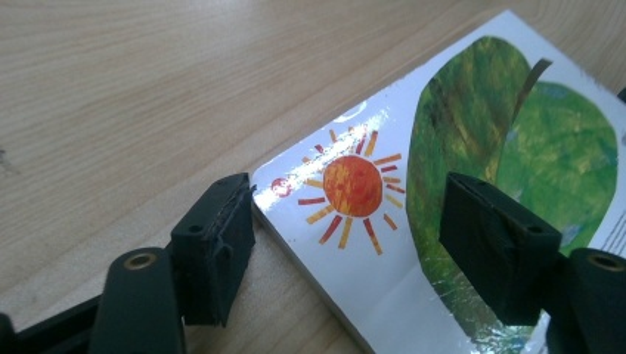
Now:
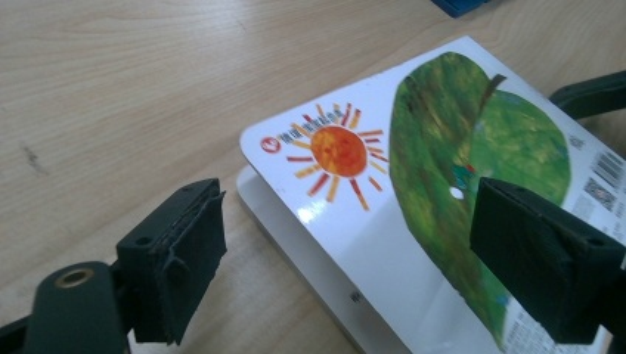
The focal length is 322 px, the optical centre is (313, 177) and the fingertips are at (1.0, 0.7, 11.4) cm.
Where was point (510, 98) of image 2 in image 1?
[553, 90]
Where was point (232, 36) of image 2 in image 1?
[238, 6]
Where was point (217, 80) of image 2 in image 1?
[222, 59]
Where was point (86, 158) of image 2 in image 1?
[66, 153]
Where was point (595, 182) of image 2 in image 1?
out of view
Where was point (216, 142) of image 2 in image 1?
[221, 135]
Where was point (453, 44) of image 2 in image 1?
[491, 25]
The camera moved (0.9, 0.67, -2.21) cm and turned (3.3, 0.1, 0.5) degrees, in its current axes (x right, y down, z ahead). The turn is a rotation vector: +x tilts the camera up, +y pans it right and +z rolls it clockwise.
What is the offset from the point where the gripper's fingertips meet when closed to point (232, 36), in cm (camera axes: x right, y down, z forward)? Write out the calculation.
Same point in image 1: (238, 6)
Lens distortion: small
Corrected for the turn = (238, 6) rotated by (-3.3, -0.1, -0.5) degrees = (238, 30)
Disparity in x = 238 - 232 = 6 px, too small to triangulate
Depth ≈ 18.2 cm
Right of the camera = (x - centre x) × depth / focal length = (232 - 313) × 18.2 / 322 = -4.6 cm
Down from the camera = (y - centre y) × depth / focal length = (36 - 177) × 18.2 / 322 = -8.0 cm
Offset = (right, down, depth) - fingertips = (-4.6, -8.0, 18.2) - (1.0, 0.7, 11.4) = (-5.6, -8.7, 6.8) cm
Would closing now pinch that exact spot? no
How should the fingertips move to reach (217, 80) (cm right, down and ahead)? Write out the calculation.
Same point in image 1: (222, 59)
Lens distortion: small
Corrected for the turn = (222, 59) rotated by (-3.3, -0.1, -0.5) degrees = (222, 80)
Disparity in x = 222 - 217 = 5 px, too small to triangulate
Depth ≈ 16.4 cm
Right of the camera = (x - centre x) × depth / focal length = (217 - 313) × 16.4 / 322 = -4.9 cm
Down from the camera = (y - centre y) × depth / focal length = (80 - 177) × 16.4 / 322 = -4.9 cm
Offset = (right, down, depth) - fingertips = (-4.9, -4.9, 16.4) - (1.0, 0.7, 11.4) = (-5.9, -5.6, 5.0) cm
Would closing now pinch that exact spot? no
